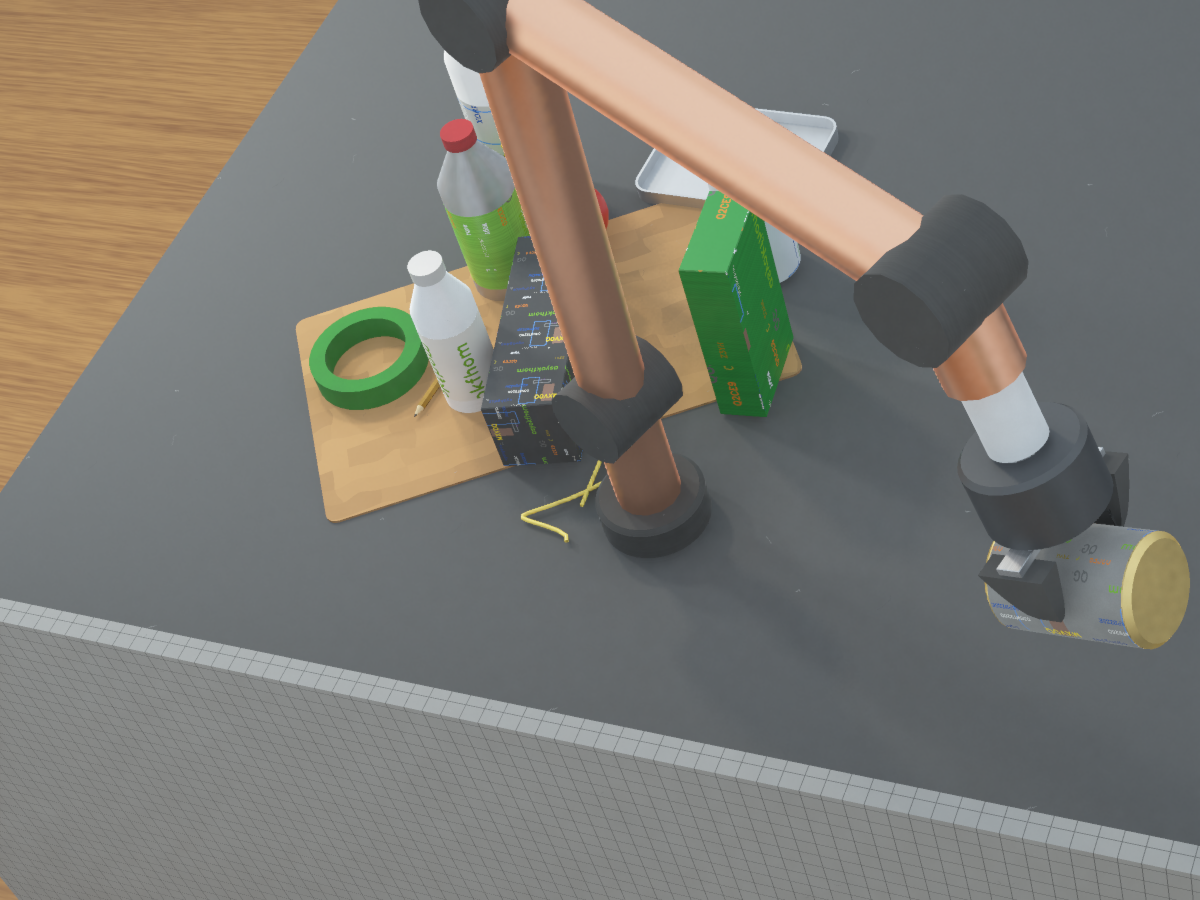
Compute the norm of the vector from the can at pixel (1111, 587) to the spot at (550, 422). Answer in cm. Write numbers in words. Sixty-three centimetres.
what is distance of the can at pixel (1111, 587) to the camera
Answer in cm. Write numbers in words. One hundred forty-one centimetres.
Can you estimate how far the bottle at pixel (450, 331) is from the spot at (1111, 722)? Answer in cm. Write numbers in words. Sixty-five centimetres.
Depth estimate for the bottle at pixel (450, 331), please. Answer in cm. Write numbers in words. One hundred ninety-five centimetres.
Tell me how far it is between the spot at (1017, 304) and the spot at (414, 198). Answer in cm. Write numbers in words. Sixty-two centimetres.
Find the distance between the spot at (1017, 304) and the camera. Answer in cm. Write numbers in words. One hundred ninety-six centimetres.
